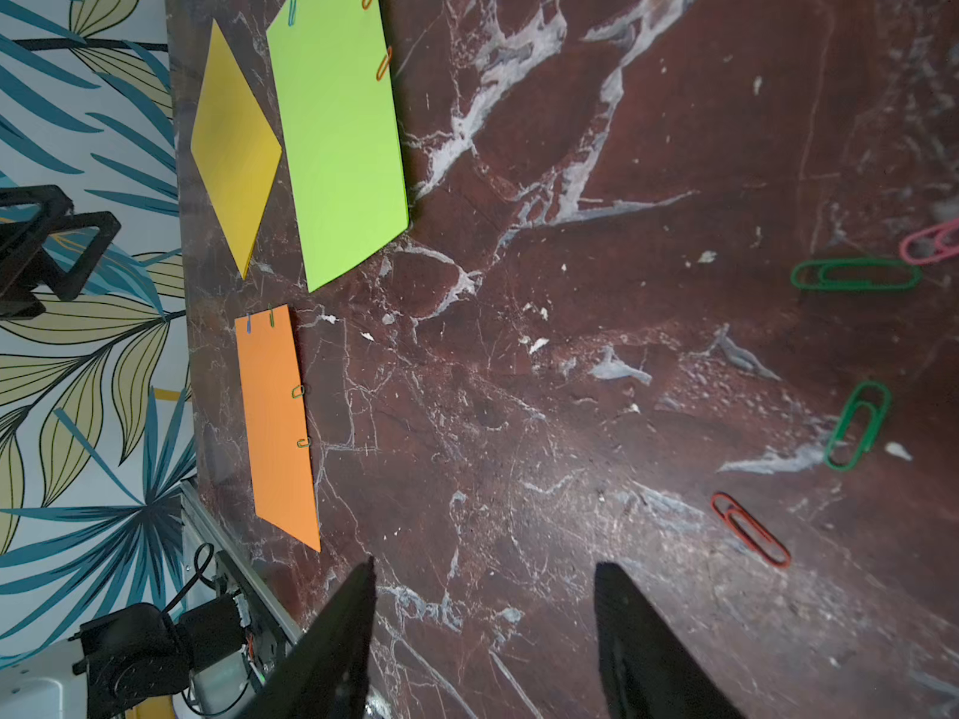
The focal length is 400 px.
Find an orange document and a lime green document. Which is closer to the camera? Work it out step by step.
Orange document: at (274, 430), depth ≈ 40.6 cm
Lime green document: at (338, 118), depth ≈ 28.3 cm
Depths: 28.3 < 40.6
Answer: lime green document
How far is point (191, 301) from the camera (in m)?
0.569
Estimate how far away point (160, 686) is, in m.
0.405
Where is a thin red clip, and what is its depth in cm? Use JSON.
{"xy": [734, 510], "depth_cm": 14.3}
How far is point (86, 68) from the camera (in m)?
0.547
